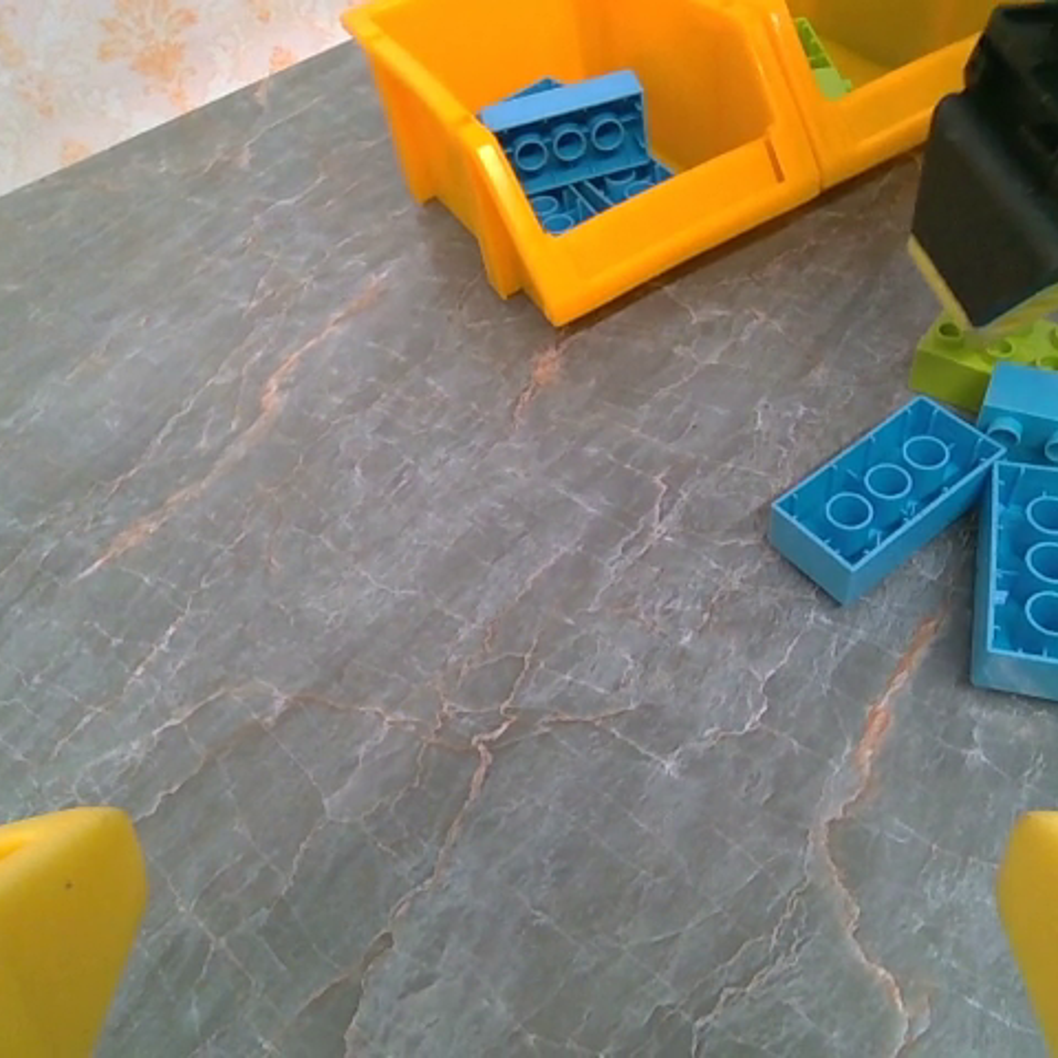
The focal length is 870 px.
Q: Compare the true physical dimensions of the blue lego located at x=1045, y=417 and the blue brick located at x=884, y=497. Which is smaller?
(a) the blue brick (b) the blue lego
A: (b)
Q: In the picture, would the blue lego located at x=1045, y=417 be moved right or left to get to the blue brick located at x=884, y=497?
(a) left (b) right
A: (a)
